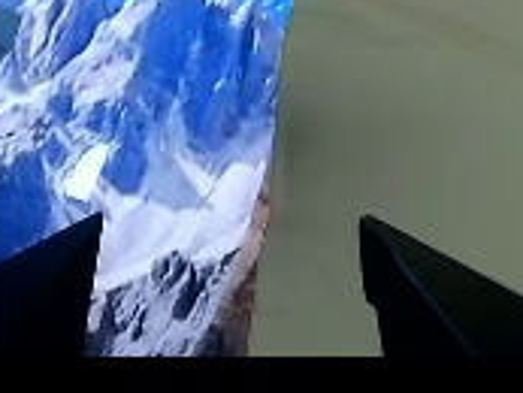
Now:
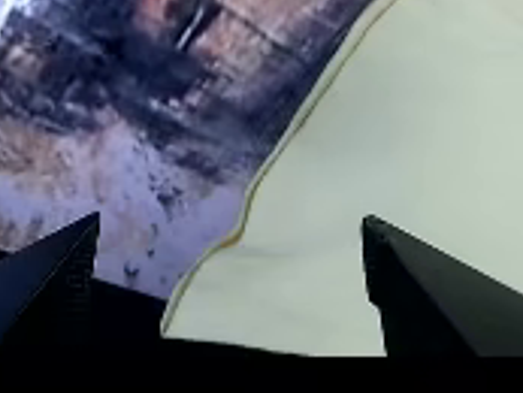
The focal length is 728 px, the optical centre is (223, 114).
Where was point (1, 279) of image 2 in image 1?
on the gripper
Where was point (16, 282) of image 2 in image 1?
on the gripper
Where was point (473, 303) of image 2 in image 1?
on the gripper
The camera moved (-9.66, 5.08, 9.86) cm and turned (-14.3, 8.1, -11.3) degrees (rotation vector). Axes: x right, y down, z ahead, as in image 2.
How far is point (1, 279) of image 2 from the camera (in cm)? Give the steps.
In image 1: it moves with the camera, so can't triangulate
Depth ≈ 8.4 cm
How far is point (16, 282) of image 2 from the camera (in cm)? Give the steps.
In image 1: it moves with the camera, so can't triangulate
Depth ≈ 8.3 cm
